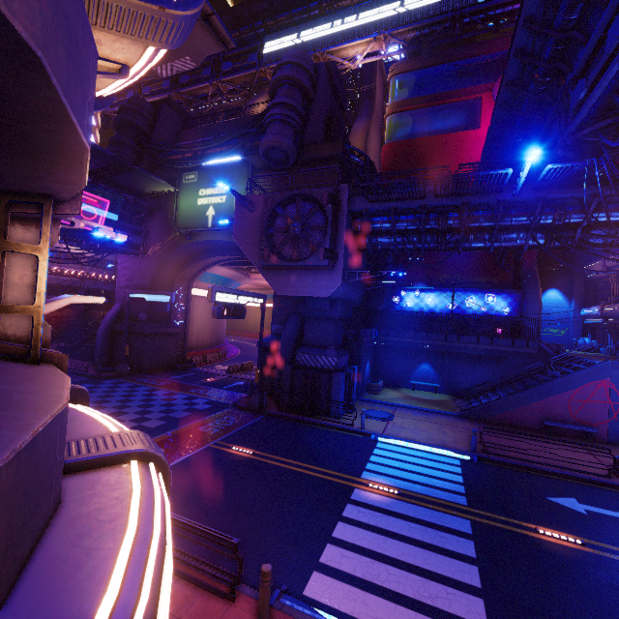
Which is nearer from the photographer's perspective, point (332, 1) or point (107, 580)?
point (107, 580)

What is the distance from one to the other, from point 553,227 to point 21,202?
1947cm

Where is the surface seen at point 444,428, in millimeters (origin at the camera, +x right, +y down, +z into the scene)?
(7895, 6989, 18109)

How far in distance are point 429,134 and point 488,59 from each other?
30.5 feet

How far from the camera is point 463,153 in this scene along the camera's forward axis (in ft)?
111

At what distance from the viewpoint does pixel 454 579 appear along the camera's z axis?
762 cm

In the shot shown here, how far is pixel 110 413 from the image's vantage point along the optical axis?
17.5 m

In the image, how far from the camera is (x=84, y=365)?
29172 mm

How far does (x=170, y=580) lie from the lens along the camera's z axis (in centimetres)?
183

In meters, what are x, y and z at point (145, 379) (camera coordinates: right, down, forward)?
(-13.73, 5.87, 25.92)

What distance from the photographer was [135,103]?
94.7 feet

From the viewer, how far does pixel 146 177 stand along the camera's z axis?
76.8ft

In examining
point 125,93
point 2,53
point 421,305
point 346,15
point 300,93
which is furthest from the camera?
point 125,93

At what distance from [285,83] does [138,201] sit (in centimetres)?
1593

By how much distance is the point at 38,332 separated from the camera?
2879 millimetres

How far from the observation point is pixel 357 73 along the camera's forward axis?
183 feet

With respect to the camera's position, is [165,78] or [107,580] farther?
[165,78]

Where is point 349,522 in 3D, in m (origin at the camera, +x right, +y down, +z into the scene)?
(1.23, 6.54, 9.49)

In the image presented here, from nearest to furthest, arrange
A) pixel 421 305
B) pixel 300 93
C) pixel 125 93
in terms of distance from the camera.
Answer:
pixel 300 93, pixel 421 305, pixel 125 93

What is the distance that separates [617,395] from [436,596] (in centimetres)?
1805

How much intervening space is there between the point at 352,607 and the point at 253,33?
58.7 meters

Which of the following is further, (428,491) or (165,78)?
(165,78)

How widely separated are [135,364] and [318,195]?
22471 mm
